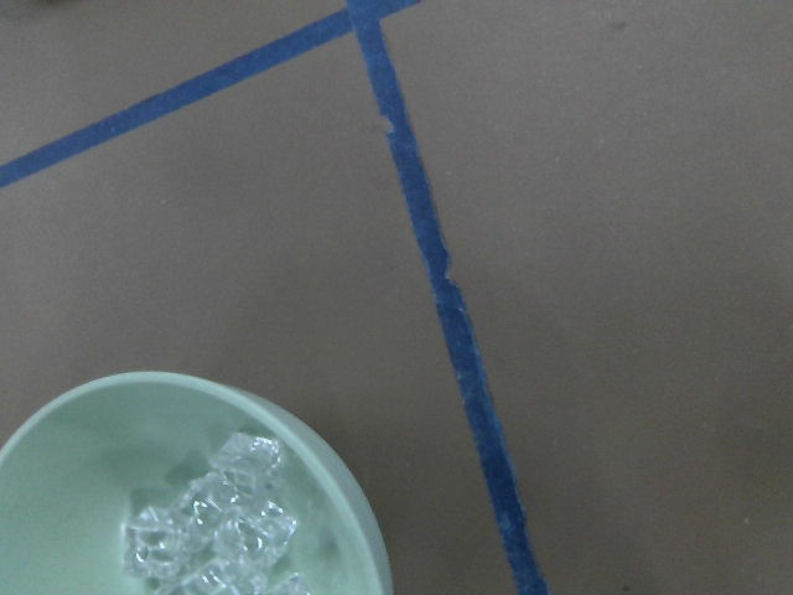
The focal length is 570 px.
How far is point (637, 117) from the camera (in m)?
0.184
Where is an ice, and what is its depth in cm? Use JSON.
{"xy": [155, 539], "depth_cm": 20.5}
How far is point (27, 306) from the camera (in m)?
0.241
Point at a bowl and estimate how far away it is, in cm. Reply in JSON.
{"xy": [119, 443], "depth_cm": 19.2}
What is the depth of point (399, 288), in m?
0.200
